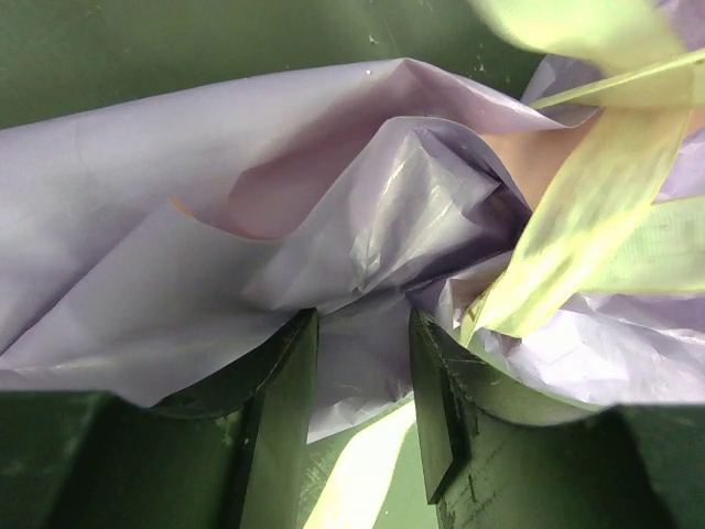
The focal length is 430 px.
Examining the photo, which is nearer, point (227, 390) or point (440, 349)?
point (227, 390)

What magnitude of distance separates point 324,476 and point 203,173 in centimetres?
13.1

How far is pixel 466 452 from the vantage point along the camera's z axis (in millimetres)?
69

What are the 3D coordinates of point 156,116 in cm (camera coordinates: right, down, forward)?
(-4.7, -3.5, 10.1)

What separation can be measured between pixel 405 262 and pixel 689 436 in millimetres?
98

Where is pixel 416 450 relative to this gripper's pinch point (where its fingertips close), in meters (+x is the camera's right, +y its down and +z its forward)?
(0.027, 0.068, 0.053)

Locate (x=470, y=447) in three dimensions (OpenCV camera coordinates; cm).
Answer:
(1.7, 2.8, 6.6)

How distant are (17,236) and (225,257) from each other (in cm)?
4.6

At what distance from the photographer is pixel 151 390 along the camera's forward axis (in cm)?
11.7

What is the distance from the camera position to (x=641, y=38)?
0.348 feet

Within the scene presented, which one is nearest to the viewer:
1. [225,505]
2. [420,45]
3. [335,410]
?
[225,505]

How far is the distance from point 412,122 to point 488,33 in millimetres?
100

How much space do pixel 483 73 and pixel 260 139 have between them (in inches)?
4.60

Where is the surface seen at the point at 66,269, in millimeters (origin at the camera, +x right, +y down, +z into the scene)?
(-73, 1, 106)

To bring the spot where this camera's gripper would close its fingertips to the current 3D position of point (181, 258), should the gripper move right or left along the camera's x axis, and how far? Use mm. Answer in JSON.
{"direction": "left", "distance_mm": 46}

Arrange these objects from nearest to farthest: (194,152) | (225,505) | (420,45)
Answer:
(225,505) < (194,152) < (420,45)

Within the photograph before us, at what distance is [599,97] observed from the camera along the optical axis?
116mm

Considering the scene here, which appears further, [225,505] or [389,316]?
[389,316]

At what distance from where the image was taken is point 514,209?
5.10 inches

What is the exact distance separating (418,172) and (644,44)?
64 mm

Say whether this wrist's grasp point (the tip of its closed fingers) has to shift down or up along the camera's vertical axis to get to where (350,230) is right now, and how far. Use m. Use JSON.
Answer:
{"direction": "up", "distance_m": 0.028}

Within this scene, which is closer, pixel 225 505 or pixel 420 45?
pixel 225 505

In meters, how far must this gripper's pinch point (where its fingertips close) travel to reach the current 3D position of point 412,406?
0.067

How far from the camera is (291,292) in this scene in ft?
0.403

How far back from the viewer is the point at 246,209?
0.387ft

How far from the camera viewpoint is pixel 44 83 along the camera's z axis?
103 mm

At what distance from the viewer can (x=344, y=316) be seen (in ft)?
0.456
